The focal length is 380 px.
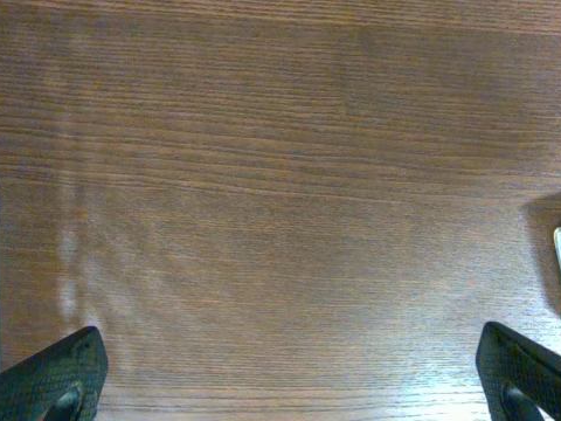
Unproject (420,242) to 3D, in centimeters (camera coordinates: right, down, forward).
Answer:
(9.2, 2.1, 24.5)

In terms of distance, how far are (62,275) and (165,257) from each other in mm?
72

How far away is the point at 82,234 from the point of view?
25.4 centimetres

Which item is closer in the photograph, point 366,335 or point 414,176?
point 414,176

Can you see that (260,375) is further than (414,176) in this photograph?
Yes

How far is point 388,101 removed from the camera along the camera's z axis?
23.0 cm

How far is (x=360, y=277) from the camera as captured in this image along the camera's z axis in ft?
0.82

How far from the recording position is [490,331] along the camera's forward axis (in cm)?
8.8

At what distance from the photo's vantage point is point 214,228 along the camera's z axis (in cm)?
24.9

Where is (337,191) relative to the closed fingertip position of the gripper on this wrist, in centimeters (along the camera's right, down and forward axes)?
(3.4, -4.6, 14.6)

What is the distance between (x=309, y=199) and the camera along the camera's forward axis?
0.24 m

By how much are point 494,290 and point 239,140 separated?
0.20 m

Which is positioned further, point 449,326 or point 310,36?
point 449,326

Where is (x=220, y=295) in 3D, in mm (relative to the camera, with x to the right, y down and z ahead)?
(-40, 57, 257)

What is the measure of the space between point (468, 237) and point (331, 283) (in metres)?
0.10

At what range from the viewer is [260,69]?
23.0 centimetres

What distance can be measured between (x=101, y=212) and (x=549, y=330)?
31.3 cm

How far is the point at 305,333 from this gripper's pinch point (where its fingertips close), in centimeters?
17.3

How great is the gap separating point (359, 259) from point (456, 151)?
9.2 centimetres

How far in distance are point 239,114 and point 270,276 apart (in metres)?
0.11

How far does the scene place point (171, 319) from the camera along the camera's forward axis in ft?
0.86

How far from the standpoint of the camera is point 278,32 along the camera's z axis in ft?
0.74

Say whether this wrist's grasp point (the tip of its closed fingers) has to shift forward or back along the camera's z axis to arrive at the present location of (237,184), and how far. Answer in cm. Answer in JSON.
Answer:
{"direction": "forward", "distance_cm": 14.8}

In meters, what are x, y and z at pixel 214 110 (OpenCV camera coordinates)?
(-0.041, -0.062, 0.236)

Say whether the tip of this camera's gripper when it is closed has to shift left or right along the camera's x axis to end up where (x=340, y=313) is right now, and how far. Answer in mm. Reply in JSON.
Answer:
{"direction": "right", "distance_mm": 38}
